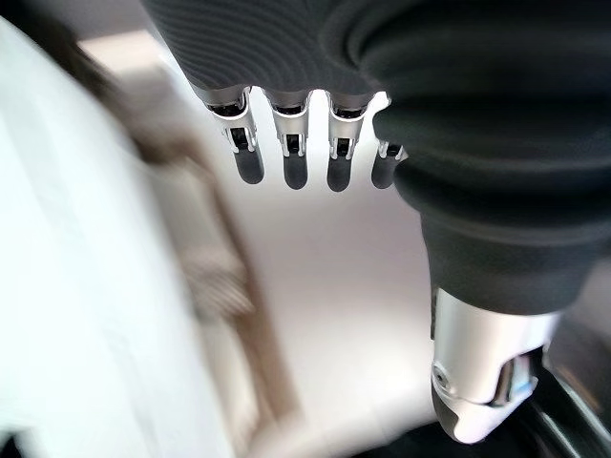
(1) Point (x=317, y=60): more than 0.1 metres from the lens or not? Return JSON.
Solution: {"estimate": false}
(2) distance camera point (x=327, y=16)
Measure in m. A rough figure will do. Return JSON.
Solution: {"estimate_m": 0.07}
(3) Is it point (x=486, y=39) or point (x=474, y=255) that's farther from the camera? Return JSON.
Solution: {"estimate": "point (x=474, y=255)"}
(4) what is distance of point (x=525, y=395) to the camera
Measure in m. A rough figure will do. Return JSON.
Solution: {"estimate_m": 0.08}
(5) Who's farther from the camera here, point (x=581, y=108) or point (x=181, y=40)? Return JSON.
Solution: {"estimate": "point (x=181, y=40)"}
